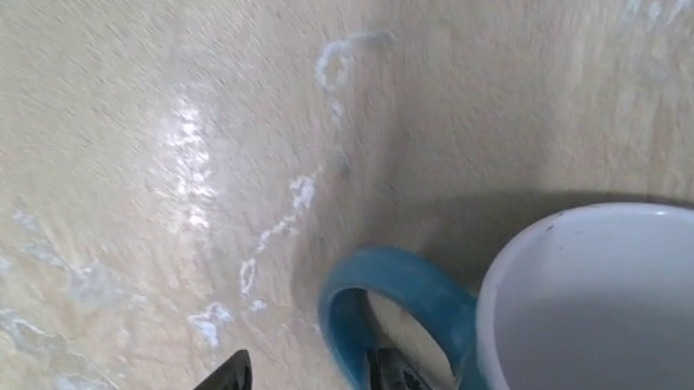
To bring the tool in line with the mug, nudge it right.
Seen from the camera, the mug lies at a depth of 0.132 m.
